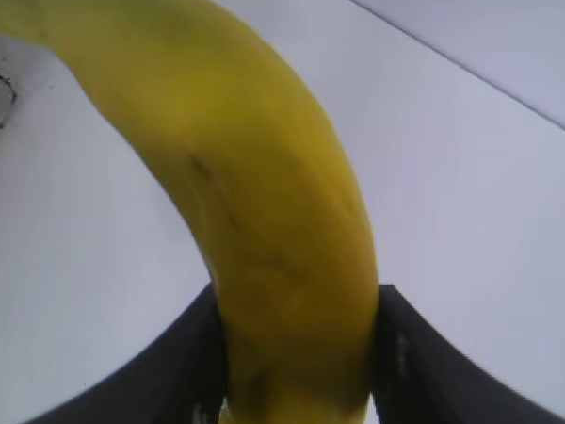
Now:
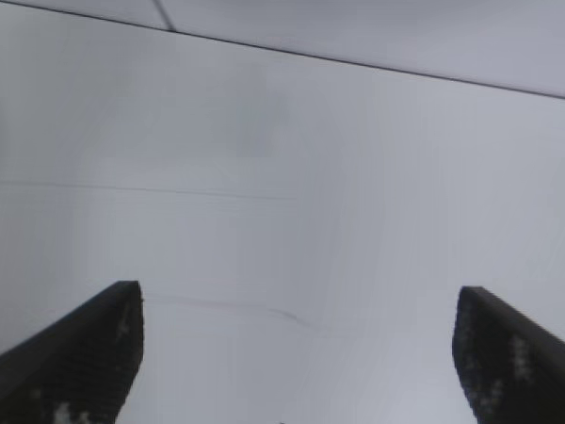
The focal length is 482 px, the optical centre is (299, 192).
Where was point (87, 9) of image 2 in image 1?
out of view
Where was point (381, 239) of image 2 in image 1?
[391, 199]
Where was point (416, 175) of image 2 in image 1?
[438, 157]
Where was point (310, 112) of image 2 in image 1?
[369, 71]
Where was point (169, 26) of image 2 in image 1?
out of view
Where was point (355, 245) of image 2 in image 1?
[368, 196]
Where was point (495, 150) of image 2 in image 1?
[507, 160]
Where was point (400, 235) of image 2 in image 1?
[407, 201]
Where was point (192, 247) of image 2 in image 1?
hidden
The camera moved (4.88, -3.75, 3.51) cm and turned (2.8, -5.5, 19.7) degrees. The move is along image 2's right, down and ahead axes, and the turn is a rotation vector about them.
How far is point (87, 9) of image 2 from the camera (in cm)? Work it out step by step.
Same point in image 1: out of view, so can't triangulate
Depth by eye ≈ 32.3 cm
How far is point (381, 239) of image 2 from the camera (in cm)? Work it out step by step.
Same point in image 1: (391, 199)
Lens distortion: small
With the camera's turn undone = (391, 199) rotated by (-2.8, 5.5, -19.7) degrees = (440, 182)
Parallax in x = 440 - 381 = 59 px
Pixels from centre = 440 - 299 = 141 px
Depth = (focal length × move right - pixels from centre × move ahead) / parallax = (482 × 4.88 - 141 × 3.51) / 59 = (2352.16 - 494.91) / 59 = 1857.25 / 59 = 31.5 cm
